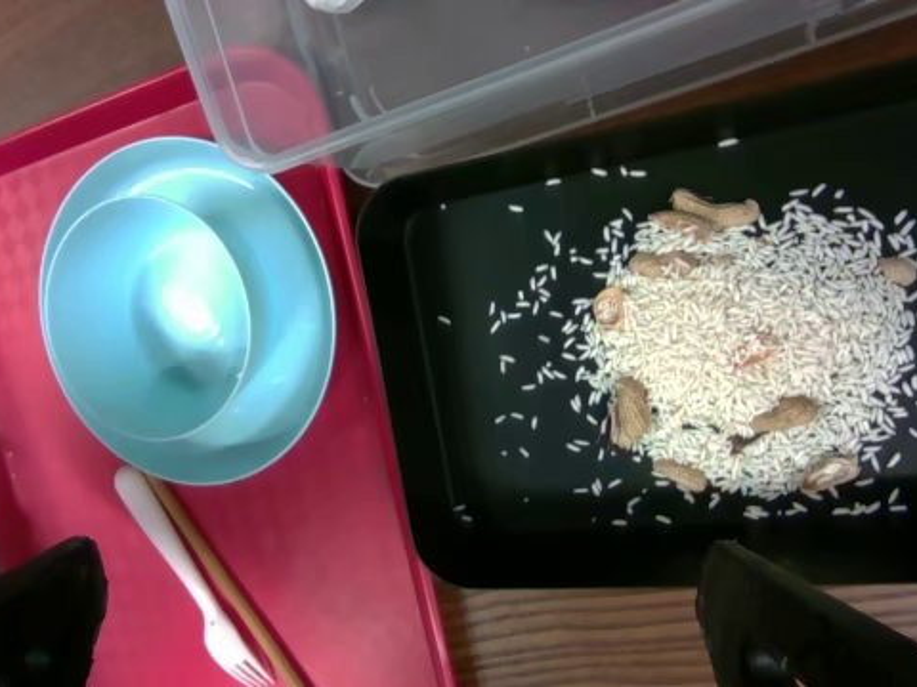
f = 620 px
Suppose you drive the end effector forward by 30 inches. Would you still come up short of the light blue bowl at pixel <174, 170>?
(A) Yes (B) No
B
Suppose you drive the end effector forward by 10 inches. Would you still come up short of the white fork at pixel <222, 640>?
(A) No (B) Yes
A
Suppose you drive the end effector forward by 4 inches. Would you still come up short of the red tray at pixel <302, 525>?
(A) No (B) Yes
B
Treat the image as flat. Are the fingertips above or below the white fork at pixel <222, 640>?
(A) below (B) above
B
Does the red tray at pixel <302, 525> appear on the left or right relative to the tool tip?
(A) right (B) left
B
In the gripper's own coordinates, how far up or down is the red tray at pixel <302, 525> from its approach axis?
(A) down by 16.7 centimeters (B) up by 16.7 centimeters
A
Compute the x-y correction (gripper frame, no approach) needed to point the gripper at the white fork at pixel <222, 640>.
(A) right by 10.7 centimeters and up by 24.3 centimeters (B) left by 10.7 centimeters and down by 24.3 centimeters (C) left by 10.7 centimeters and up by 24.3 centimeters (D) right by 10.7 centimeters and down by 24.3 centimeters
B
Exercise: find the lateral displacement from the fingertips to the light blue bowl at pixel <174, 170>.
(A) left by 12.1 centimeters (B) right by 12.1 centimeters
A
